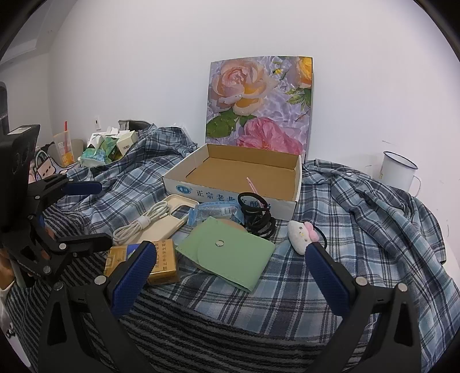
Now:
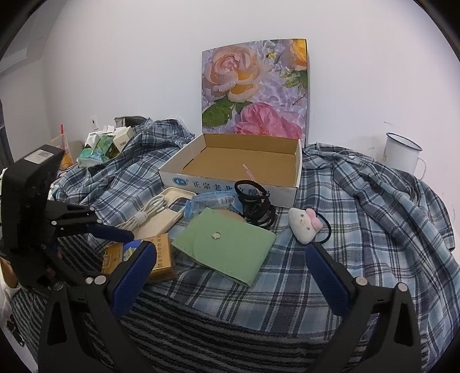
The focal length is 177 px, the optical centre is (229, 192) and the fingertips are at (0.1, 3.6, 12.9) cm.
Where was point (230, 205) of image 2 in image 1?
[232, 215]
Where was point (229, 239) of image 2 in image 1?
[232, 247]
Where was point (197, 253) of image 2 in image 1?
[201, 259]
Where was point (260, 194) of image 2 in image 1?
[262, 206]
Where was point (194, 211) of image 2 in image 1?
[197, 218]
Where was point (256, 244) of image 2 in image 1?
[257, 252]
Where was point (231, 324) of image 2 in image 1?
[232, 326]
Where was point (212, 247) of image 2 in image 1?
[215, 254]
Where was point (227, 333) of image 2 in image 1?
[229, 335]
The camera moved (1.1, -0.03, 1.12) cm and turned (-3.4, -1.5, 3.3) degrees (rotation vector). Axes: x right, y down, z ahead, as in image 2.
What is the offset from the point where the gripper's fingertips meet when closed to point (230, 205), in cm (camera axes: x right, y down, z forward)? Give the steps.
Match in image 1: (232, 215)
Lens distortion: small
Without the rotation = (232, 215) rotated by (3.4, 1.5, -3.3) degrees = (238, 204)
Parallax in x = 238 − 230 = 8 px, too small to triangulate
Estimated depth ≈ 22.8 cm
Right of the camera = (x − centre x) × depth ÷ focal length = (230 − 229) × 22.8 ÷ 177 = 0.1 cm
Down from the camera = (y − centre y) × depth ÷ focal length = (205 − 192) × 22.8 ÷ 177 = 1.7 cm
Offset = (right, down, depth) − fingertips = (0.1, 1.7, 22.8) − (0.1, 3.6, 12.9) = (0.0, -1.9, 9.9) cm
Between the fingers? no
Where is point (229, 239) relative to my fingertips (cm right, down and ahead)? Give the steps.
Match in image 1: (232, 247)
Lens distortion: small
Without the rotation = (232, 247) rotated by (3.4, 1.5, -3.3) degrees = (239, 235)
Parallax in x = 239 − 229 = 10 px
Pixels from centre = 239 − 229 = 10 px
Depth = (focal length × move right − pixels from centre × move ahead) ÷ parallax = (177 × 1.1 − 10 × 1.12) ÷ 10 = (194.7 − 11.2) ÷ 10 = 183.5 ÷ 10 = 18.4 cm
Right of the camera = (x − centre x) × depth ÷ focal length = (229 − 229) × 18.4 ÷ 177 = 0.0 cm
Down from the camera = (y − centre y) × depth ÷ focal length = (239 − 192) × 18.4 ÷ 177 = 4.9 cm
Offset = (right, down, depth) − fingertips = (0.0, 4.9, 18.4) − (0.1, 3.6, 12.9) = (-0.1, 1.3, 5.5) cm
Between the fingers? no
